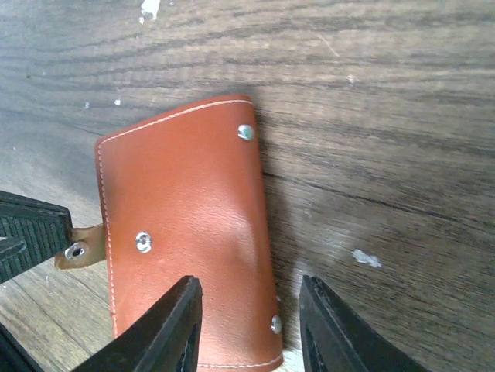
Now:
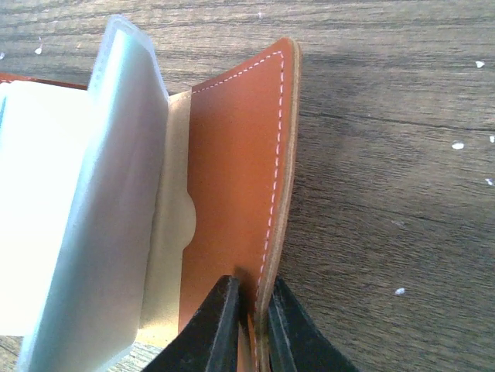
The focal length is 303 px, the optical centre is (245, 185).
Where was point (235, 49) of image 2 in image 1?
[320, 119]
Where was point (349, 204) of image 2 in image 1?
[464, 327]
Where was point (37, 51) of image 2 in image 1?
[116, 102]
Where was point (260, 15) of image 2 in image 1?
[351, 78]
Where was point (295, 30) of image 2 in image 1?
[396, 101]
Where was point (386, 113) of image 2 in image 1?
out of view
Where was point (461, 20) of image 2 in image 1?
out of view
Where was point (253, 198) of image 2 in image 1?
hidden
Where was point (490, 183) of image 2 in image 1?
out of view
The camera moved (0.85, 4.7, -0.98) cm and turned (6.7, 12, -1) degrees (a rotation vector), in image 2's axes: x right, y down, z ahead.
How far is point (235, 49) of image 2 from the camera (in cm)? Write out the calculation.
Match in image 1: (320, 119)
Lens distortion: small
With the camera's turn undone = (320, 119) rotated by (-6.7, -12, 1) degrees = (255, 158)
Parallax in y = 158 - 49 = 109 px
Pixels from centre = 158 - 185 = -27 px
Depth = (focal length × move down - pixels from centre × move ahead) / parallax = (303 × 4.7 - (-27) × (-0.98)) / 109 = (1424.1 - 26.46) / 109 = 1397.64 / 109 = 12.8 cm
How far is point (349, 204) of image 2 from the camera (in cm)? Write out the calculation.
Match in image 1: (464, 327)
Lens distortion: small
With the camera's turn undone = (464, 327) rotated by (-6.7, -12, 1) degrees = (386, 356)
Parallax in y = 356 - 204 = 152 px
Pixels from centre = 356 - 185 = 171 px
Depth = (focal length × move down - pixels from centre × move ahead) / parallax = (303 × 4.7 - 171 × (-0.98)) / 152 = (1424.1 - (-167.58)) / 152 = 1591.68 / 152 = 10.5 cm
